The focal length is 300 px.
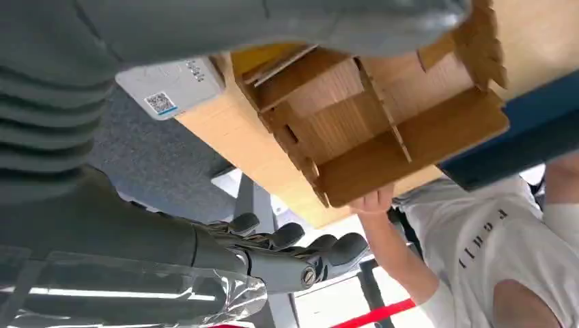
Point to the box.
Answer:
[382,122]

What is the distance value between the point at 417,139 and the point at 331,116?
94 millimetres

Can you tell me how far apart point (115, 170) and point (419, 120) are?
149.3 cm

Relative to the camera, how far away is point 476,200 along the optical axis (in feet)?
2.76

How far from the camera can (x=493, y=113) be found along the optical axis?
28.6 centimetres

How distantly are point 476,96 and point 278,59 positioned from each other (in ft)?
0.69

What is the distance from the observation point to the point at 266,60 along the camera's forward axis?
249mm

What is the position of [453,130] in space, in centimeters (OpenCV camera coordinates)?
(16.6, -3.6, 29.7)

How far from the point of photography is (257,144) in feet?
1.39

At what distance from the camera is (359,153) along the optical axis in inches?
13.31

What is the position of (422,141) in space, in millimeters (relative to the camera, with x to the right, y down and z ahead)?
(139, -25, 307)

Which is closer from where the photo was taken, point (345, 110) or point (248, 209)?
point (345, 110)

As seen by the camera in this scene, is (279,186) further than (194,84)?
Yes

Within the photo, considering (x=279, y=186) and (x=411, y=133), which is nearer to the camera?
(x=411, y=133)

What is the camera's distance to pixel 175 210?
180.1cm

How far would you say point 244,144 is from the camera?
417 millimetres

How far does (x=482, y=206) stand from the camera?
32.65 inches

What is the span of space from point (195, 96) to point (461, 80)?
0.28 metres
